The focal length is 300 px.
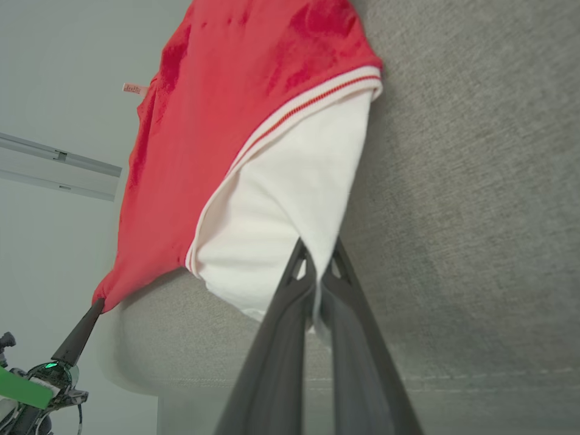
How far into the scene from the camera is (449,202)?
9.6 cm

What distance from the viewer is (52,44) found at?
716mm

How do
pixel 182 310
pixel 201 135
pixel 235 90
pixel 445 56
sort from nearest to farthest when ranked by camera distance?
pixel 445 56, pixel 235 90, pixel 201 135, pixel 182 310

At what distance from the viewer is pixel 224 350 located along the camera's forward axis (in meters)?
0.228

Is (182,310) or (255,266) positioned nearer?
(255,266)

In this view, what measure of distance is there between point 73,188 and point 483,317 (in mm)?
1239

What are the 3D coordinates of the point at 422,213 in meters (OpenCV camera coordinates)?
(0.047, -0.001, 0.103)

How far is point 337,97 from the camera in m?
0.117

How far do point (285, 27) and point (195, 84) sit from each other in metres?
0.121

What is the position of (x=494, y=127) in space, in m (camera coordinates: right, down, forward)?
(0.061, -0.027, 0.086)

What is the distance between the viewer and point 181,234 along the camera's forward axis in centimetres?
22.8

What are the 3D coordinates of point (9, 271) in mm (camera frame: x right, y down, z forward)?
(-778, 149, 852)

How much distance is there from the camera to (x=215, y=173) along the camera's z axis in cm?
19.6

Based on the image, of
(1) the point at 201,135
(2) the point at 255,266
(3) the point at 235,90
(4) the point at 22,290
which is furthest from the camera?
(4) the point at 22,290

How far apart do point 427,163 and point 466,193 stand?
0.054ft

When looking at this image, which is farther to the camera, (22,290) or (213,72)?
(22,290)

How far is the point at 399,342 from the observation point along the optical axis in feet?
0.367

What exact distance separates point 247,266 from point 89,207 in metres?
1.113

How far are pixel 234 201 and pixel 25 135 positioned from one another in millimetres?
1162

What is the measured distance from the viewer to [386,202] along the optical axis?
0.113 m

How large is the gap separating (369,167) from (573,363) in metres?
0.087

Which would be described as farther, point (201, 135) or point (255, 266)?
point (201, 135)

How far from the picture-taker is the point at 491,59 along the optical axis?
86 millimetres
